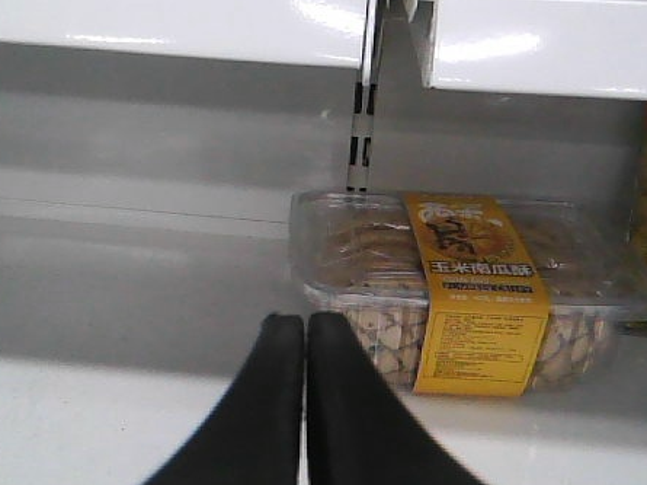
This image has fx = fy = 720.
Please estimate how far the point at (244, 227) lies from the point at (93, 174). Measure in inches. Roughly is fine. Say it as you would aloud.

Six inches

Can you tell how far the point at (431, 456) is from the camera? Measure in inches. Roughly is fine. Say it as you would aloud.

Three inches

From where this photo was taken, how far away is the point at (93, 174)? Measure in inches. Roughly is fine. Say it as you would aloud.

Twenty-six inches

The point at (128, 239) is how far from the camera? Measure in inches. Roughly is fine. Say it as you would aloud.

Twenty-six inches

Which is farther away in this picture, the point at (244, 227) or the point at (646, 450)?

The point at (244, 227)

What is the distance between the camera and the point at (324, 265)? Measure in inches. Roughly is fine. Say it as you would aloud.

Nineteen inches

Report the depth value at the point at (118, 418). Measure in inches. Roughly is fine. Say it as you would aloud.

Eighteen inches

